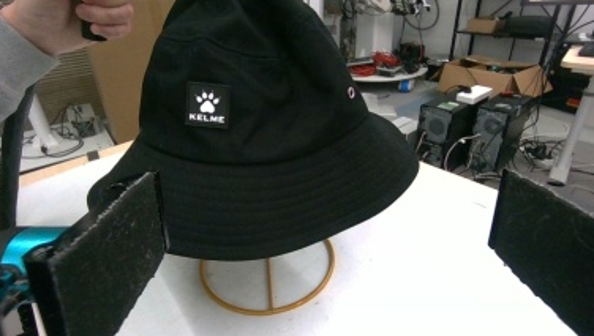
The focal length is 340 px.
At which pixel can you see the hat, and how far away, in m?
[264, 114], 0.252 m

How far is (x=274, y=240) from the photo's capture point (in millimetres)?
231

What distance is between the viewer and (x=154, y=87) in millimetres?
264

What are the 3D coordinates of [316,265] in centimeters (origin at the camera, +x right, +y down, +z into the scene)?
(2.3, 11.3, 39.7)

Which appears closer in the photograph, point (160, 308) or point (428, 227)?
point (160, 308)

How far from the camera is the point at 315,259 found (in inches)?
15.95

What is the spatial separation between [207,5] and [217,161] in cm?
12.2

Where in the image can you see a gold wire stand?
(267, 283)

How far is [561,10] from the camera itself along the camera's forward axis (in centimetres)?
251.6

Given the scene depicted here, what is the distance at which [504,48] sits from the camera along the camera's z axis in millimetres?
2888

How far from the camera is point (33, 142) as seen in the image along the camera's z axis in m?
2.223

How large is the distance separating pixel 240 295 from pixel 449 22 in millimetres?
3509

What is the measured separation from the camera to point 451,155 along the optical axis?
172.4 centimetres

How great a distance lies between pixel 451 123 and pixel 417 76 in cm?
169.5

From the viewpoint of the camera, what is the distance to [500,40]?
2.900 metres

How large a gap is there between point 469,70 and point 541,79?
44.9 cm

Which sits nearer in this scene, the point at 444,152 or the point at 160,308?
the point at 160,308

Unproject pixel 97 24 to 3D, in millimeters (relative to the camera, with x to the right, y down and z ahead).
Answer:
(-194, -140, 328)

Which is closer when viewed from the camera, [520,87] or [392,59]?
[520,87]
